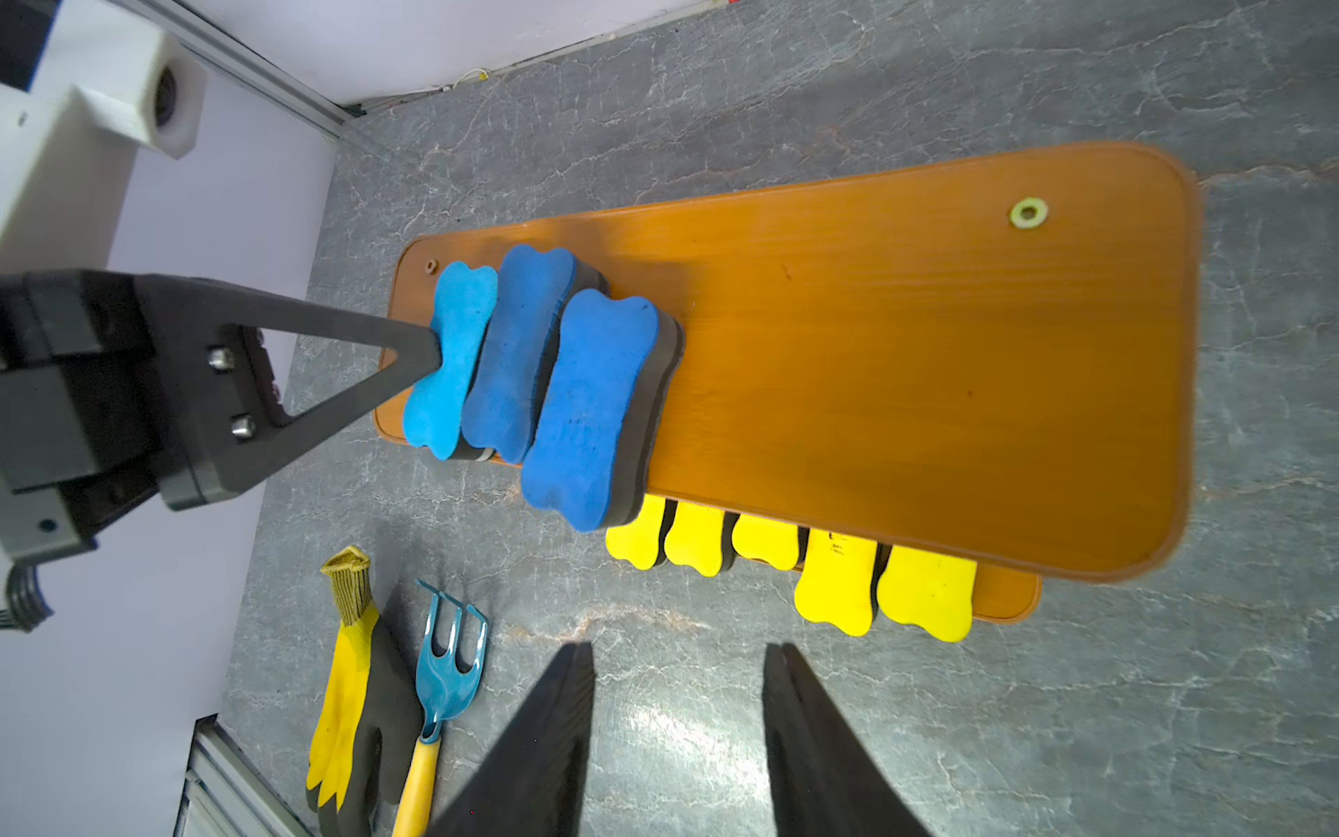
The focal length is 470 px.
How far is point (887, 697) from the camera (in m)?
0.242
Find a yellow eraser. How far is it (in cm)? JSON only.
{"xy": [927, 582], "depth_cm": 21.5}
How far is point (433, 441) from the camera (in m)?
0.180
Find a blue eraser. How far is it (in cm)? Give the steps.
Position in the image: (467, 289)
Edge pixels: (440, 458), (459, 262)
Size in pixels = √((459 - 440)² + (458 - 262)²) = 197 px
True size ≈ 7.2 cm
Depth = focal length · true size / size in pixels = 470 · 7.2 / 197 = 17.2 cm
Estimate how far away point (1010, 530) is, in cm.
11.1
